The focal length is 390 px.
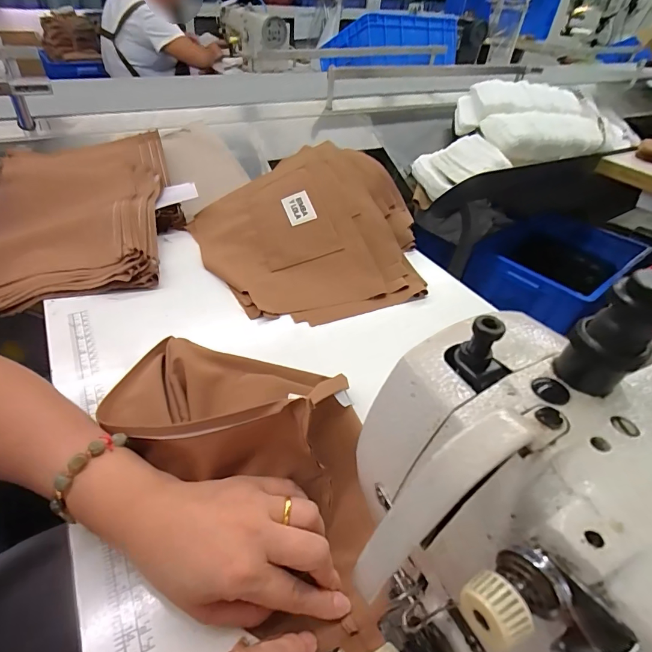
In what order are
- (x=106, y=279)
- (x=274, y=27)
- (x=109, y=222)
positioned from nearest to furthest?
(x=106, y=279)
(x=109, y=222)
(x=274, y=27)

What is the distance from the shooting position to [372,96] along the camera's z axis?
44.91 inches

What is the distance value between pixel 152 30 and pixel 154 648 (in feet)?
6.43

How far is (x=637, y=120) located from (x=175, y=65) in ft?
6.08

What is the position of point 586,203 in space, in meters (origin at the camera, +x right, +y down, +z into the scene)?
(0.956, -0.451, 1.573)

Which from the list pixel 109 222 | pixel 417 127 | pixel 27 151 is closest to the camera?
pixel 109 222

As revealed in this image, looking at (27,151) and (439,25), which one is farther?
(439,25)

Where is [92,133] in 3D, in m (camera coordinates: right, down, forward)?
(-0.494, -0.405, 0.801)

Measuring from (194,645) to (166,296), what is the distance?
1.226 ft

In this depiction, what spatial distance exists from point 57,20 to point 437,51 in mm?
1765

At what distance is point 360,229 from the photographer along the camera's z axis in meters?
0.59

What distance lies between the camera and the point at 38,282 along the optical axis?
47.7 centimetres

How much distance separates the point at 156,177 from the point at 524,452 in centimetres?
77.1

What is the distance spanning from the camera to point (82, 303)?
465 mm

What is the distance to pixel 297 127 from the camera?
3.261ft

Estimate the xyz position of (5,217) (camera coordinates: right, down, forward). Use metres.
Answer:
(-0.520, -0.175, 0.597)

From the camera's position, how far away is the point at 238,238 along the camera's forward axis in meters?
0.60

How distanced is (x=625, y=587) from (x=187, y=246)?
59.8 centimetres

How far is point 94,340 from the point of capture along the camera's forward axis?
1.402 ft

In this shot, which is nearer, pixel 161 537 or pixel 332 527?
pixel 161 537

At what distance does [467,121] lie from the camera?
110.6 cm

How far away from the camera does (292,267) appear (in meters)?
0.56

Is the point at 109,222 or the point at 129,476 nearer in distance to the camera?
the point at 129,476
